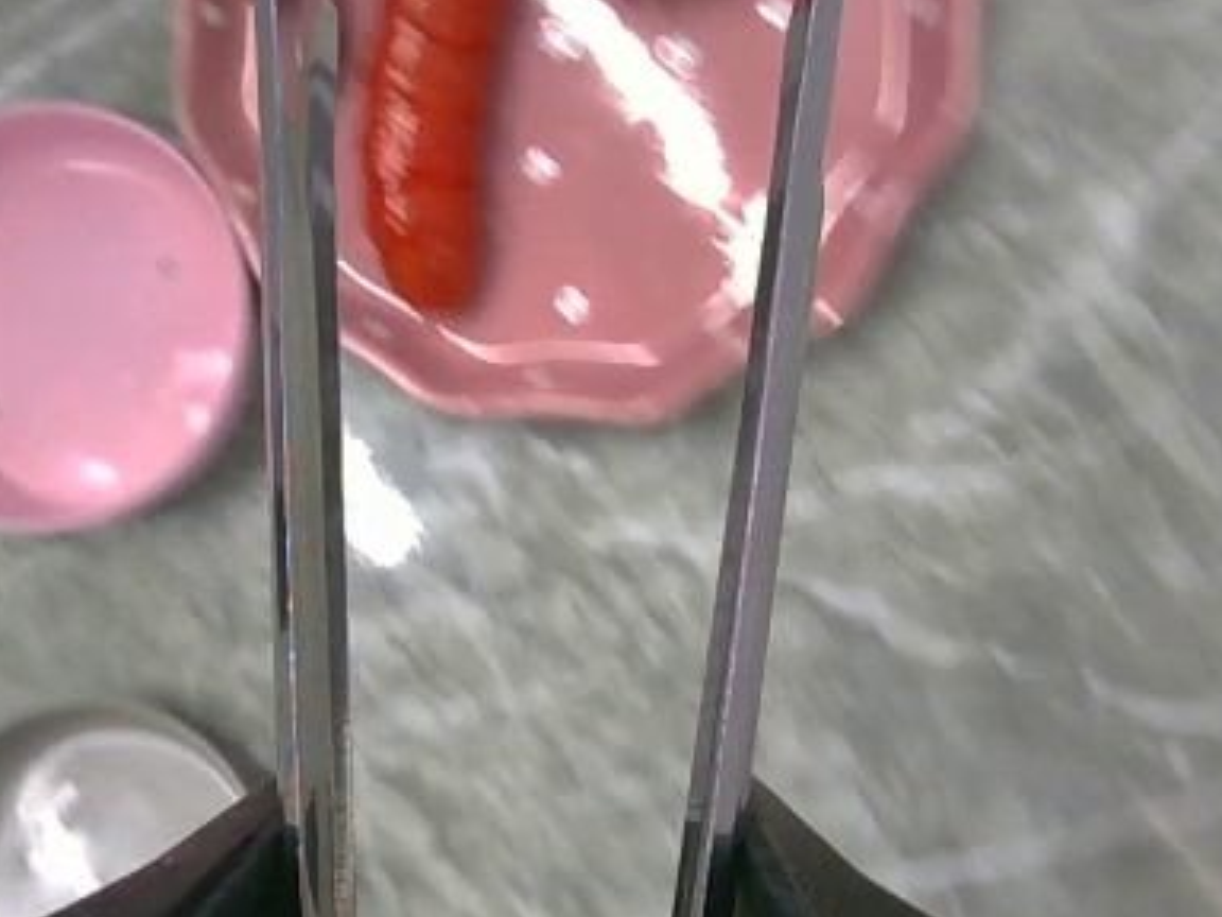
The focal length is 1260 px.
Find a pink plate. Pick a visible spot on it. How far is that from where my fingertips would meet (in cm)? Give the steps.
Where the fingertips would meet: at (516, 792), depth ≈ 14.9 cm
Pink plate: at (46, 284), depth ≈ 34.6 cm
Forward = object depth − fingertip depth = 34.6 − 14.9 = 19.7 cm
Right of the fingertips ≈ -13.8 cm
Down from the fingertips ≈ -11.6 cm
Distance = √(forward² + right² + down²) = √(19.7² + (-13.8)² + (-11.6)²) = 26.7 cm
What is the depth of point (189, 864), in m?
0.110
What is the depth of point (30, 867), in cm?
37.6
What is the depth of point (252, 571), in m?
0.359
